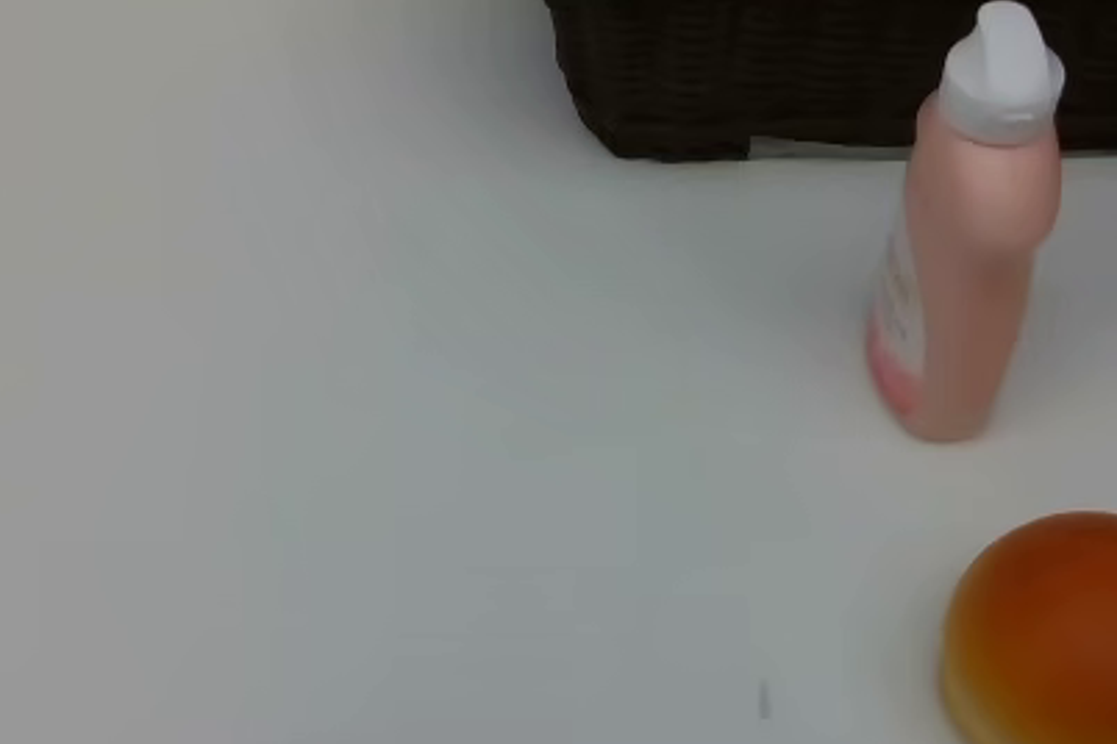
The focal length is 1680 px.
Q1. How wide is the pink bottle from the gripper's point of view?
A1. 3.7 cm

Q2. What depth does the camera see the bun at?
A2. 38.5 cm

